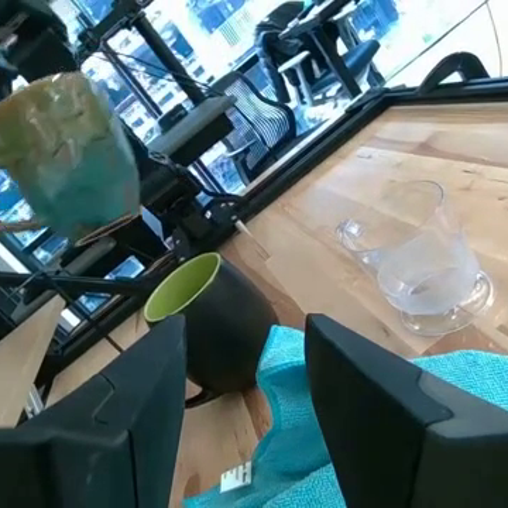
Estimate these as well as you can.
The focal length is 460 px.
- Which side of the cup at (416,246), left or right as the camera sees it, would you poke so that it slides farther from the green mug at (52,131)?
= left
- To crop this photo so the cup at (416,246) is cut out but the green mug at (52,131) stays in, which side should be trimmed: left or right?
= right
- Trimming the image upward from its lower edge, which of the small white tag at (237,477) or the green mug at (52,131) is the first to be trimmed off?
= the small white tag
